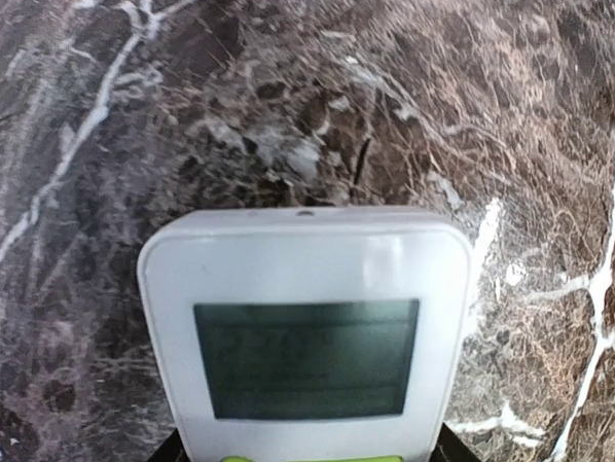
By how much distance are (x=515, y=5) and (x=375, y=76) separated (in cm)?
9.0

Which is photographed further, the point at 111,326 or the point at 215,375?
the point at 111,326

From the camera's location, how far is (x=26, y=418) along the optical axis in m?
0.10

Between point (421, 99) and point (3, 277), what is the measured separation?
0.18 meters

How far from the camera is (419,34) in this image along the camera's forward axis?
0.395 ft

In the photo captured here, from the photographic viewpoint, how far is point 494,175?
11.5 cm

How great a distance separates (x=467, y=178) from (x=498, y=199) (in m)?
0.01

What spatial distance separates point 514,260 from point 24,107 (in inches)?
8.41

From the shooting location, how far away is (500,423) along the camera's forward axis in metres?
0.11

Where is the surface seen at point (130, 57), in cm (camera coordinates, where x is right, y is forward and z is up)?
(-7.2, 11.9, 7.1)

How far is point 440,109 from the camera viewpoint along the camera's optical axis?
0.12 metres

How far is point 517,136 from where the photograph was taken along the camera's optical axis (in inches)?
4.61

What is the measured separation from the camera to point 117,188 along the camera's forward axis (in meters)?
0.11

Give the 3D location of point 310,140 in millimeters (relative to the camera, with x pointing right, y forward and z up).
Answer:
(1, 116, 30)

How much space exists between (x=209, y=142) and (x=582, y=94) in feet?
0.54

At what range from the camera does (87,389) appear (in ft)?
0.35

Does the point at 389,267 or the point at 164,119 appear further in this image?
the point at 164,119

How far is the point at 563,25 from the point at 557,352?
0.15 meters

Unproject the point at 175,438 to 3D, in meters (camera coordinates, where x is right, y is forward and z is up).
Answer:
(-0.031, 0.069, -0.049)

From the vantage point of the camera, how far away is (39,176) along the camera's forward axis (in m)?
0.11

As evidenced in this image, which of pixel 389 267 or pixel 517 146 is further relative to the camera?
pixel 517 146
